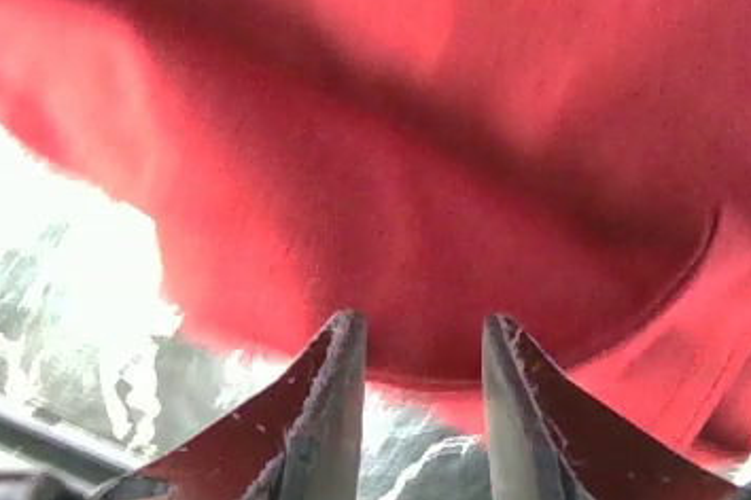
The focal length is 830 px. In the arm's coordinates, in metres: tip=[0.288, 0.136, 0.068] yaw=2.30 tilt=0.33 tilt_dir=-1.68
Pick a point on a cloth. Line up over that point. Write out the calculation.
Cloth: pixel (599, 24)
Where the gripper would land: (461, 213)
Error right in the image ≈ 0.025 m
Error up in the image ≈ 0.040 m
Image right, in the arm's axes = (cos(yaw), sin(yaw)) = (cos(2.30), sin(2.30)) = (-0.666, 0.746)
Image up, in the arm's axes = (-sin(yaw), cos(yaw)) = (-0.746, -0.666)
Move = error right × image right + error up × image up = 0.025 × (-0.666, 0.746) + 0.040 × (-0.746, -0.666) = (-0.046, -0.008) m
Target = tip + move = (0.288, 0.136) + (-0.046, -0.008) = (0.242, 0.128) m
Length of the move = √((-0.046)² + (-0.008)²) = 0.047 m
Lined up to begin with (within 0.02 m)? 0.047 ≥ 0.02, so no
